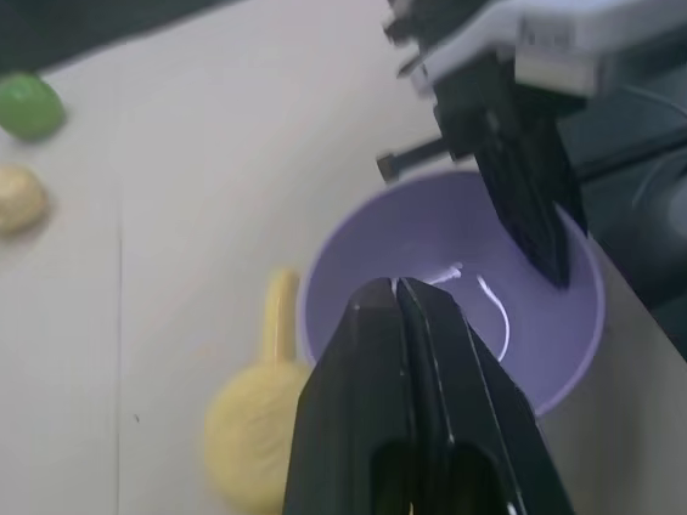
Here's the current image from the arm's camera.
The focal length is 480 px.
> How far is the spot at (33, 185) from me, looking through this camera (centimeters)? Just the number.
48.5
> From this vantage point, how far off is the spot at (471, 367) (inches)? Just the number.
2.5
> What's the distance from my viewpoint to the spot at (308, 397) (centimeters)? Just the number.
6.7
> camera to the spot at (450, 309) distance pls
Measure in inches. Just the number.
3.0
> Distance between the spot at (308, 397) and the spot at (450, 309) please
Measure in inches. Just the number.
1.0
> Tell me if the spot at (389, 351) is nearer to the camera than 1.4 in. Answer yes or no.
No
